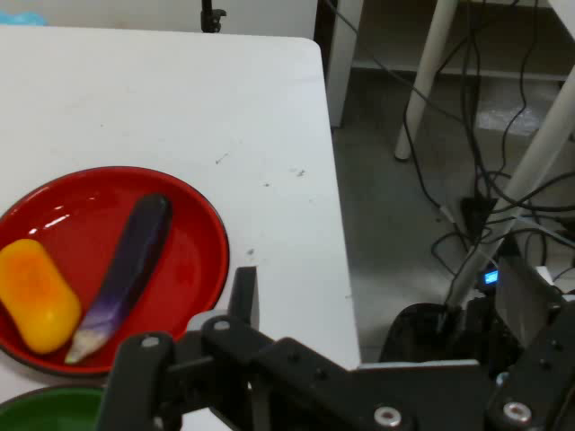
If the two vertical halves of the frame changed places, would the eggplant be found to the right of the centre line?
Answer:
yes
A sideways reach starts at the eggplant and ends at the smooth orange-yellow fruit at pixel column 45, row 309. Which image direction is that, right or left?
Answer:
left
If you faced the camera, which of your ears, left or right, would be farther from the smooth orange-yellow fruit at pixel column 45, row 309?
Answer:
left
